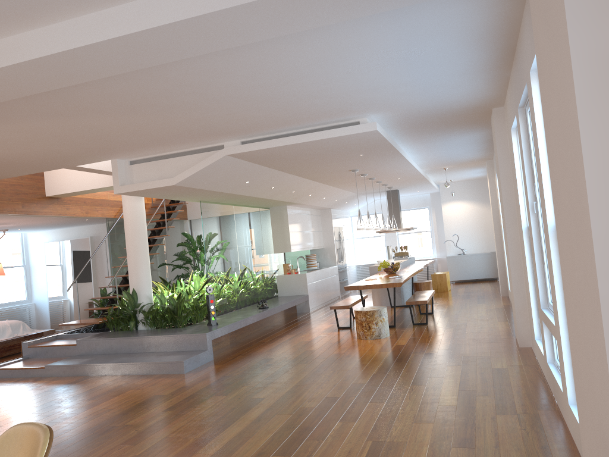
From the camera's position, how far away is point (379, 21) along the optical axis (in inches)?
129

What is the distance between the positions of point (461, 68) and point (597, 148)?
3.18 m

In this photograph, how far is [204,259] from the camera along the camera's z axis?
450 inches

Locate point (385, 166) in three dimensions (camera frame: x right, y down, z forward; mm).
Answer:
(1303, -1005, 8531)

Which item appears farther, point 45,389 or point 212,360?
point 212,360

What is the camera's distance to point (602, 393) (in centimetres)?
156

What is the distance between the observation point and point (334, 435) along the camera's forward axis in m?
3.76

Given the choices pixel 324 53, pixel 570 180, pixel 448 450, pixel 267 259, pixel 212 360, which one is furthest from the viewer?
pixel 267 259

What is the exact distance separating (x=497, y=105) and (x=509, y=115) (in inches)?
23.6

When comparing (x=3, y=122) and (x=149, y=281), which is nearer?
(x=3, y=122)

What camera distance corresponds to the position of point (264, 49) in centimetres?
355

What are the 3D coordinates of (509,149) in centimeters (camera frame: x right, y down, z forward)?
(228, -88, 587)

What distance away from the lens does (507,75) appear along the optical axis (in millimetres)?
4750

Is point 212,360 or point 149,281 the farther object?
point 149,281

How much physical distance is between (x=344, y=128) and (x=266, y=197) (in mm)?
3626

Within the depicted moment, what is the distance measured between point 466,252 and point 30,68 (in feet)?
41.8

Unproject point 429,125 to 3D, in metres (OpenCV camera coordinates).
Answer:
(1.56, -1.28, 6.59)

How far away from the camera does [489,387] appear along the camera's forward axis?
4.52 metres

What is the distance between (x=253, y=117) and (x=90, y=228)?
8.18 meters

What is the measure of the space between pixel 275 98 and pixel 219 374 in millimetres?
3214

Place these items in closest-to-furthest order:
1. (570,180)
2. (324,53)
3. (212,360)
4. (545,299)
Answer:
1. (570,180)
2. (324,53)
3. (545,299)
4. (212,360)

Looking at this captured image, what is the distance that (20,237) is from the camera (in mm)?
12600

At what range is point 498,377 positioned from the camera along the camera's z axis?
479cm
